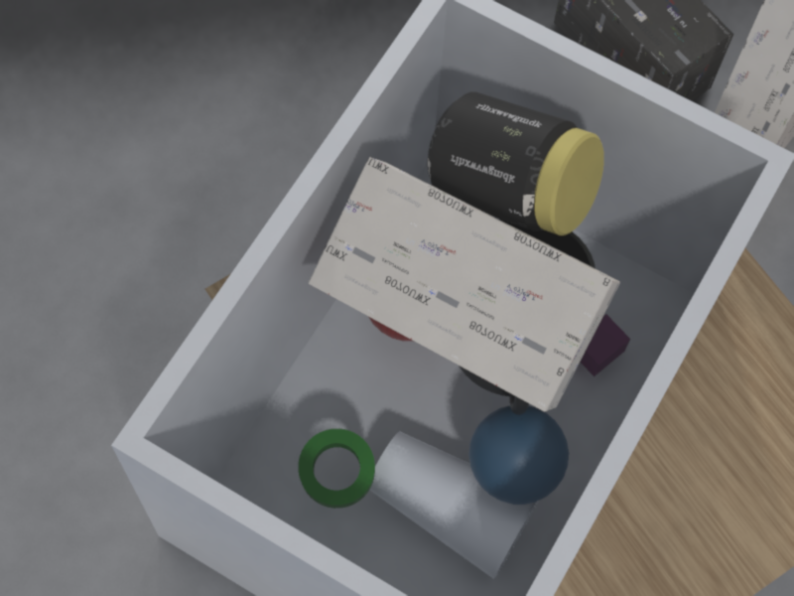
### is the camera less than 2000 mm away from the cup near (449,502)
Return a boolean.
True

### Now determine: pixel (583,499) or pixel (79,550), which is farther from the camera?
Pixel (79,550).

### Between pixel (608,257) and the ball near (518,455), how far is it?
243 mm.

